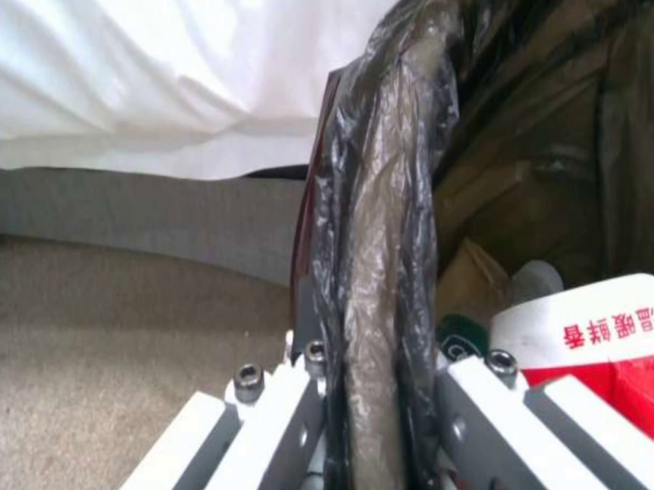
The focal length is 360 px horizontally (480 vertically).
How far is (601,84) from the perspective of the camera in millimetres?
202

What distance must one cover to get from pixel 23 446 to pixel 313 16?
499mm

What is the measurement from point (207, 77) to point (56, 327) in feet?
1.365

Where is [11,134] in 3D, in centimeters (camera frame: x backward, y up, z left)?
(-32.2, 7.7, 29.4)

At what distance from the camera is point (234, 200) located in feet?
1.638

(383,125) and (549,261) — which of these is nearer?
(383,125)

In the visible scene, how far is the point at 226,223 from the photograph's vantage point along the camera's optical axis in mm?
529

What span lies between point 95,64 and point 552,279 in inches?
14.47

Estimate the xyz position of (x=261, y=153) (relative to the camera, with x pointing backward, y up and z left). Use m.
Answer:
(-0.354, 0.068, 0.065)

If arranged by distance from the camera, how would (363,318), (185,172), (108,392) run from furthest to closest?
(108,392) > (185,172) > (363,318)

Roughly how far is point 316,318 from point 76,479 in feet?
1.486

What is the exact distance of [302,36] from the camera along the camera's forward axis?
0.893 ft

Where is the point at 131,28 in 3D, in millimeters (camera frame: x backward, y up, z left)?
(-259, 120, 144)

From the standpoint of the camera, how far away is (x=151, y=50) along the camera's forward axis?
0.881 feet

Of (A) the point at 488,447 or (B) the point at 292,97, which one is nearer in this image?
(A) the point at 488,447

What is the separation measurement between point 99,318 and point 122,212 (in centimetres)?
12.4

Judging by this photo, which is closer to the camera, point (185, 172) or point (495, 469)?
point (495, 469)

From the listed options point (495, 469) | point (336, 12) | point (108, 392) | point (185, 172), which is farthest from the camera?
point (108, 392)

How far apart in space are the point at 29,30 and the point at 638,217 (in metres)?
0.424

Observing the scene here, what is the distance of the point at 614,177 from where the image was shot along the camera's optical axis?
225mm

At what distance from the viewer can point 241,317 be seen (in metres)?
0.541

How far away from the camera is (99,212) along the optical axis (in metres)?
0.543

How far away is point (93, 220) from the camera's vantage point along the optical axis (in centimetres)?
55.4
